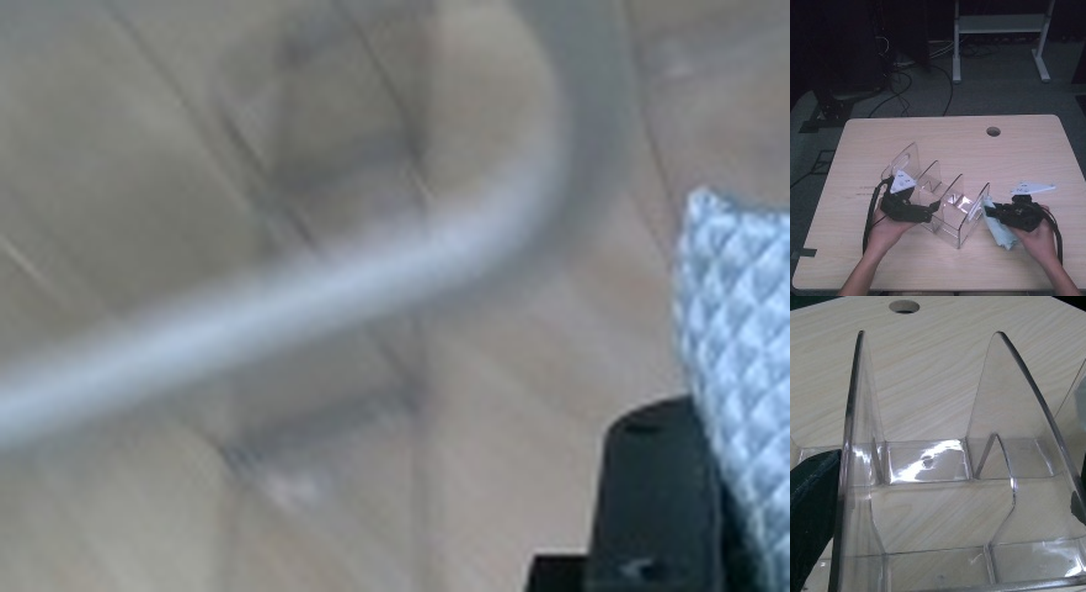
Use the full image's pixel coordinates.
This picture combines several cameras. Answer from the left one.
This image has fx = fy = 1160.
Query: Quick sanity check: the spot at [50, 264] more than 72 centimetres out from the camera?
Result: No.
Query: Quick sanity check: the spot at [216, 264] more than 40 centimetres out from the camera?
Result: No.
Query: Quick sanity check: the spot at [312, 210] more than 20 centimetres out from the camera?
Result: Yes.
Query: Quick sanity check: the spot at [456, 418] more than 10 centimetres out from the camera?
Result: Yes.
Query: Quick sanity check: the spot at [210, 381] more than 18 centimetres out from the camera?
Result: Yes.
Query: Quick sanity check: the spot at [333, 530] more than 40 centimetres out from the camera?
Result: No.
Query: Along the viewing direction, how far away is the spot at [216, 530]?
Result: 23.7 centimetres.
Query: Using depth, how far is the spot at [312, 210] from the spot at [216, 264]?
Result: 2.6 centimetres.
